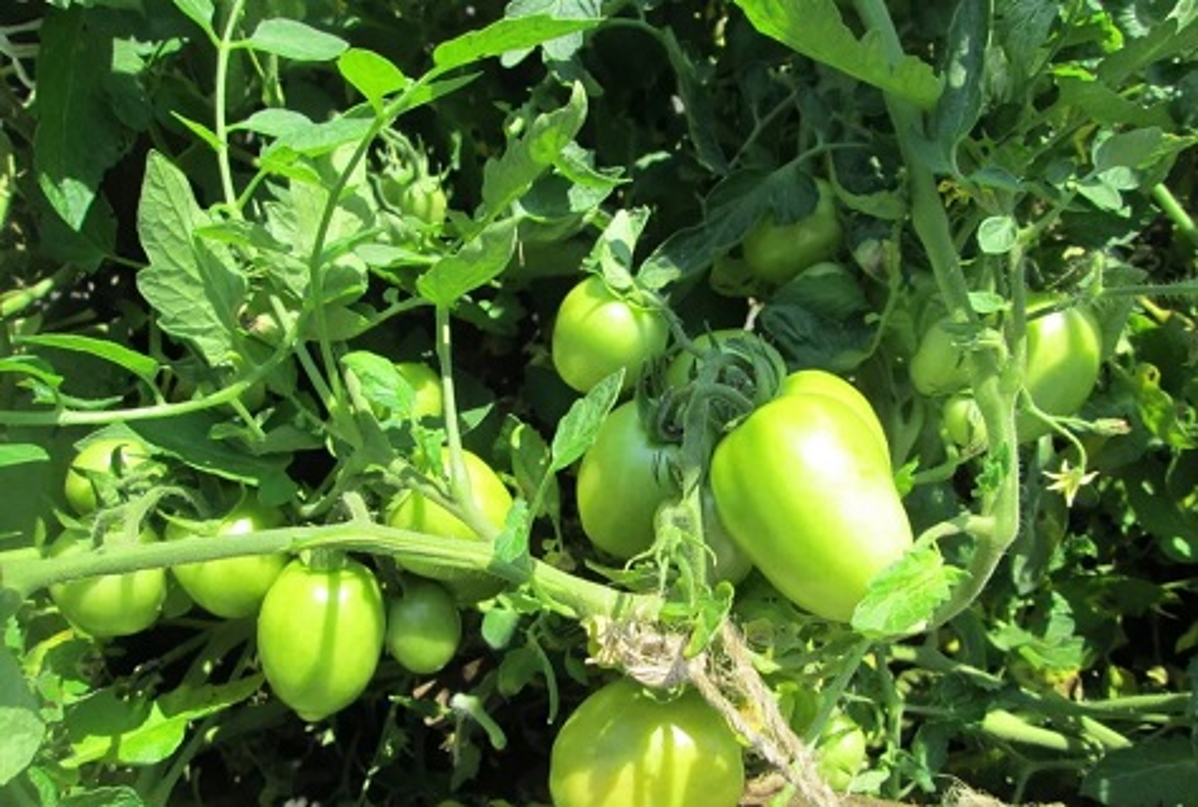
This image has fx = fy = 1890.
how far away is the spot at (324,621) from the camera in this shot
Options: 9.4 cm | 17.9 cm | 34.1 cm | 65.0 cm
65.0 cm
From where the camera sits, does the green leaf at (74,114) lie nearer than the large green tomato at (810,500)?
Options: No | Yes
No
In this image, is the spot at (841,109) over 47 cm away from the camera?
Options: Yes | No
Yes
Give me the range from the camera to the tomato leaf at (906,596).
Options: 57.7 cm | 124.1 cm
57.7 cm
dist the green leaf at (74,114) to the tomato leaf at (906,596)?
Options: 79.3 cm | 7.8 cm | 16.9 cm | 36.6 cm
36.6 cm
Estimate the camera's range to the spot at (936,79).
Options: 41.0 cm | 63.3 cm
63.3 cm
